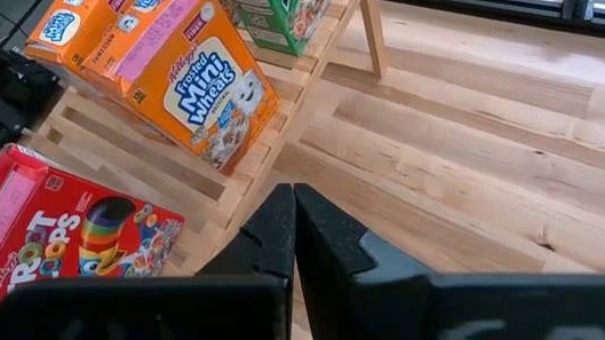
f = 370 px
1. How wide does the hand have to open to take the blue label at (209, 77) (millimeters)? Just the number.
37
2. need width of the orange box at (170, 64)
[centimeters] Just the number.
7.1
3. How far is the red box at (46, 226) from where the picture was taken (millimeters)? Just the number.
181
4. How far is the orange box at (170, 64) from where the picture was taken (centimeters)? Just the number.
19.2
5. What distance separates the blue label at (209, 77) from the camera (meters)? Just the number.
0.217
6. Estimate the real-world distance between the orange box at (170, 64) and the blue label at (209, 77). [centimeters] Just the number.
3.0
